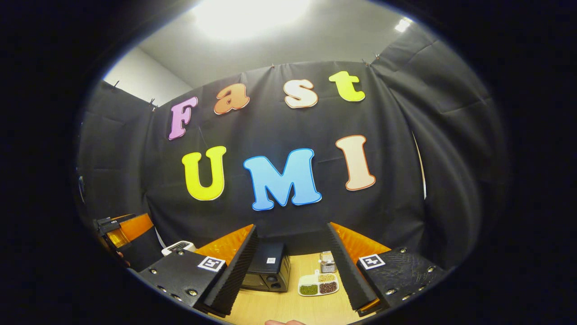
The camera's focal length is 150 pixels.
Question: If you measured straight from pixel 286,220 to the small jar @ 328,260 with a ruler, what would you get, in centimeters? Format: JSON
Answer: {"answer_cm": 30.8}

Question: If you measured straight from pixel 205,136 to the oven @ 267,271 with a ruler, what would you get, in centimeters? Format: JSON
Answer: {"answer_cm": 80.5}

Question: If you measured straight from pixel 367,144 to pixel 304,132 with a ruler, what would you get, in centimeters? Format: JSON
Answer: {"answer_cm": 34.6}

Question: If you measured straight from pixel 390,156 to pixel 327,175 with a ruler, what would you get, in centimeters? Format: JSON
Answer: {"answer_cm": 39.3}

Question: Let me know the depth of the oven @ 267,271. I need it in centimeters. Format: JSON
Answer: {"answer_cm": 33.9}

